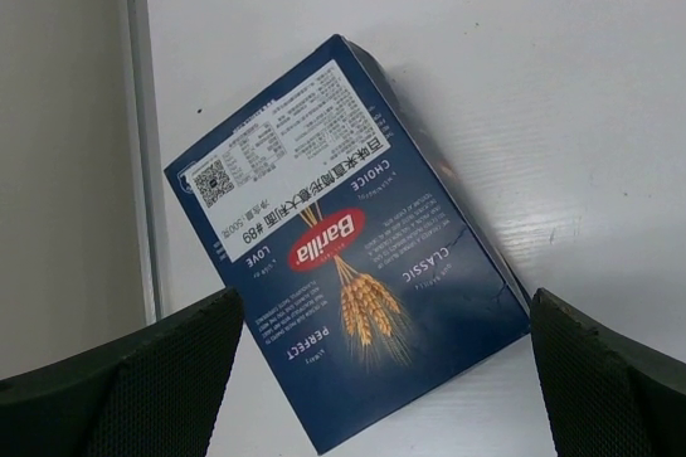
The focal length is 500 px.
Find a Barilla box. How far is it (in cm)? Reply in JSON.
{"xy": [375, 291], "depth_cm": 26.0}
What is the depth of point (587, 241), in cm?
30.3
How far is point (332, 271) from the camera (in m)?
0.266
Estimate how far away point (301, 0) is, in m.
0.364
